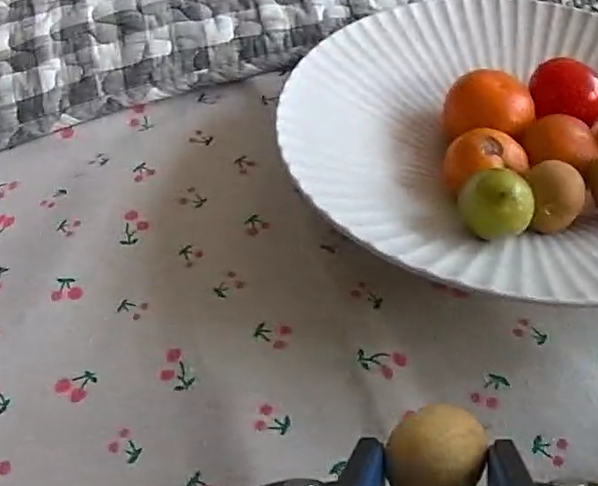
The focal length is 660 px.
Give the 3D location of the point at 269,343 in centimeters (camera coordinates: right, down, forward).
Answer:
(-1.1, 3.6, 23.9)

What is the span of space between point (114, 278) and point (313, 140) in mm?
102

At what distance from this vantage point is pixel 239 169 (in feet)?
1.02

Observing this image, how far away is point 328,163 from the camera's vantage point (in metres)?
0.26

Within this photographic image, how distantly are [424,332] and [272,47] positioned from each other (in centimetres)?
19.1

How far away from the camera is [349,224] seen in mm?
226

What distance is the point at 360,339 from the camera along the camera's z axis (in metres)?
0.24

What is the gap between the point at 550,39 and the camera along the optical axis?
1.067 feet

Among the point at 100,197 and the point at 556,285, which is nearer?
the point at 556,285

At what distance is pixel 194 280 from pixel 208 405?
0.189ft

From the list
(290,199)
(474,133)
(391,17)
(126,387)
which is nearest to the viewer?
(126,387)

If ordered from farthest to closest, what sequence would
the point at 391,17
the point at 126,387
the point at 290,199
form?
the point at 391,17 > the point at 290,199 > the point at 126,387

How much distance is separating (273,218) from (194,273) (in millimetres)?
43

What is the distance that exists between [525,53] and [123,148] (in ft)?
0.71

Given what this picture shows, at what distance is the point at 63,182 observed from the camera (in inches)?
12.68

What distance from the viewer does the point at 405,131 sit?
300mm

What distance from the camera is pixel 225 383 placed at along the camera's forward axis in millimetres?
231

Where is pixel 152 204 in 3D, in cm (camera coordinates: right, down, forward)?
(-6.8, -1.8, 30.0)

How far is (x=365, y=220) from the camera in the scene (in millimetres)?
234

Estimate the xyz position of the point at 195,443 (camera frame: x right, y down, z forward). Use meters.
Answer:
(-0.038, 0.067, 0.217)

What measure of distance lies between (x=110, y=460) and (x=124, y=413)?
0.75 inches

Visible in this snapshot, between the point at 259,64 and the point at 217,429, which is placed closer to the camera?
the point at 217,429

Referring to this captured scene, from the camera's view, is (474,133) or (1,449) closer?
(1,449)
